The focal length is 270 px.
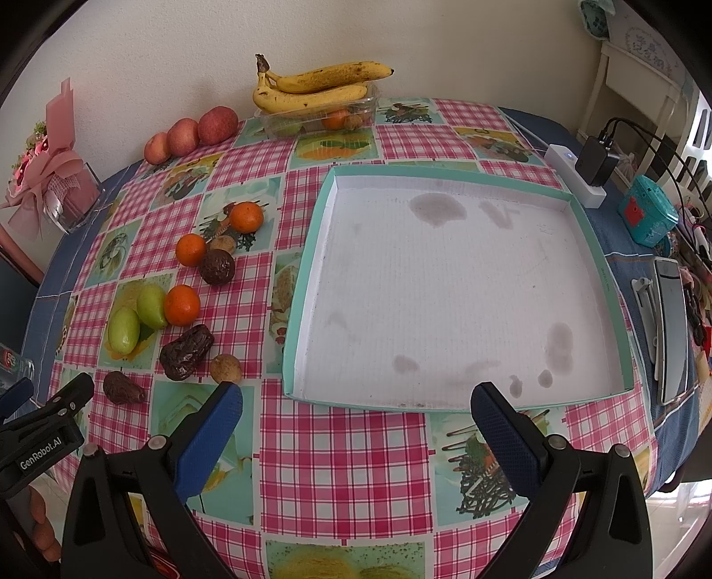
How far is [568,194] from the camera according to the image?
0.740ft

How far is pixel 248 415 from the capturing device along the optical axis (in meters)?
0.19

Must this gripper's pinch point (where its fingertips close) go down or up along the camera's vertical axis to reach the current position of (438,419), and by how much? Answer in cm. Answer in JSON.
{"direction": "down", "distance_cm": 4.4}

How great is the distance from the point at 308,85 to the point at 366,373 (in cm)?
40.1

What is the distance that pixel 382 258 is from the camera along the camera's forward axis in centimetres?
23.5

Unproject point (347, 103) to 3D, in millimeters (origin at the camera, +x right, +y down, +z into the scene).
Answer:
(-10, -269, 289)

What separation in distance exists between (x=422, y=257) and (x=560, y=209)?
20.4 centimetres

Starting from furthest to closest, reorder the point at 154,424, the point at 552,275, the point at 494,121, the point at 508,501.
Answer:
the point at 494,121 > the point at 552,275 > the point at 154,424 > the point at 508,501

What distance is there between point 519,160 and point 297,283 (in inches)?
13.17

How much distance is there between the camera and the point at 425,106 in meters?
0.38

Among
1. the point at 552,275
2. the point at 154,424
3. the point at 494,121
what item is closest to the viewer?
the point at 154,424

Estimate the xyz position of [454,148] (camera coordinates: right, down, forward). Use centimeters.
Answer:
(13.1, -20.7, 30.0)

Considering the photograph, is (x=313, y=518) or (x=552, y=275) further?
(x=552, y=275)

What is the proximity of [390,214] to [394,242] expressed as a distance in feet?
0.12

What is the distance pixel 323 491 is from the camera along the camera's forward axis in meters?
0.16

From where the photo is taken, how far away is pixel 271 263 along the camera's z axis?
24.8 cm

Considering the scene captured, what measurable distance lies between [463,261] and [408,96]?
399 millimetres

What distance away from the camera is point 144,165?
0.42 metres

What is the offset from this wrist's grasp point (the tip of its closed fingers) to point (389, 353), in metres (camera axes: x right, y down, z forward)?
(0.024, -0.002, 0.069)

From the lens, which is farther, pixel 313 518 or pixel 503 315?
pixel 503 315

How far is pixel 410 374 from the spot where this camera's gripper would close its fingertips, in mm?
73

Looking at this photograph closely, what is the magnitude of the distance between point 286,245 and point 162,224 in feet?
0.71

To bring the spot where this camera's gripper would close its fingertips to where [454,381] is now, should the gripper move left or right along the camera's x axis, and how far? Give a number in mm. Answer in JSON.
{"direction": "right", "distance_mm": 71}

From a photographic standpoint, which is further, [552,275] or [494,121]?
[494,121]

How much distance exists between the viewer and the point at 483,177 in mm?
243

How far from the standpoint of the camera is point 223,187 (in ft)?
1.02

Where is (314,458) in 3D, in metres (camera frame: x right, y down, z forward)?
(-0.028, 0.106, 0.169)
